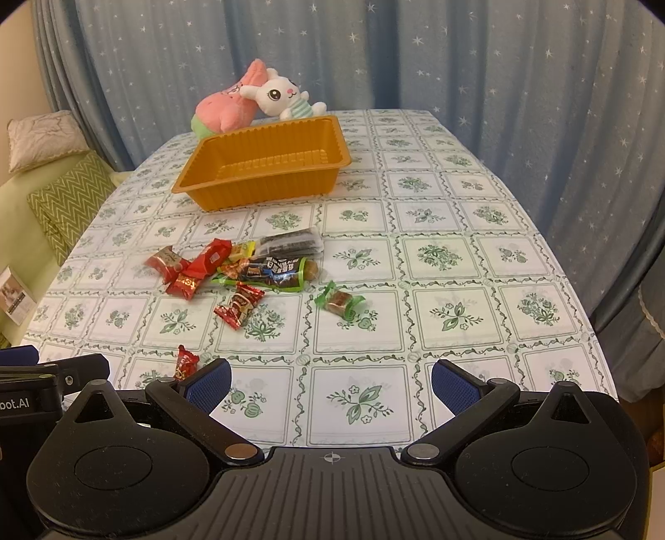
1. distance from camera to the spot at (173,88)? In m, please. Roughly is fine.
0.90 m
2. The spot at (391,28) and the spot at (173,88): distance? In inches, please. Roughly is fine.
32 in
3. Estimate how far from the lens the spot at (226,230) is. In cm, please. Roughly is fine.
43 cm
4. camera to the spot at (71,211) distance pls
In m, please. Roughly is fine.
0.94 m
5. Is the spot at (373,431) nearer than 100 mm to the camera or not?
no
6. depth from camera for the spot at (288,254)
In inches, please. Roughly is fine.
14 in
